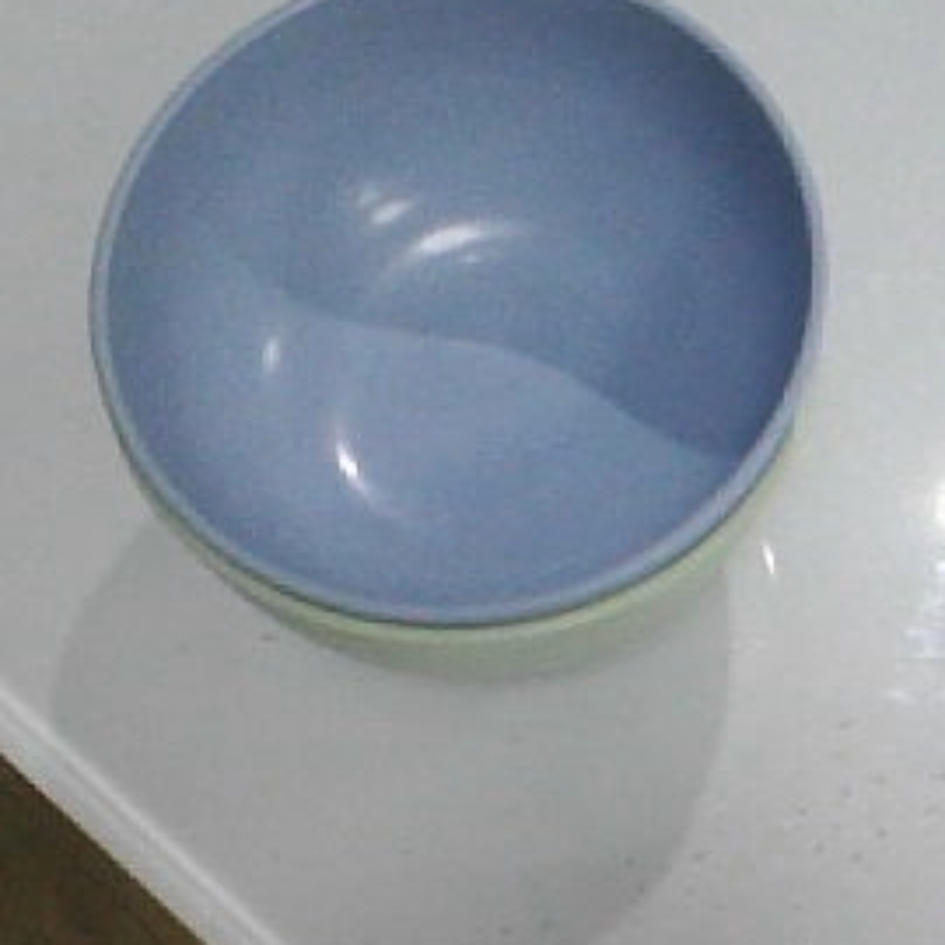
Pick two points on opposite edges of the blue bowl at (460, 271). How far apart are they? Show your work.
True size ≈ 13.3 cm
Edges: (92, 294), (817, 294)
Apparent size = 817 - 92 = 725 px
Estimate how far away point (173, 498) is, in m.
0.308
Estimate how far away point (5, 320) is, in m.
0.397
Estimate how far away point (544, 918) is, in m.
0.343
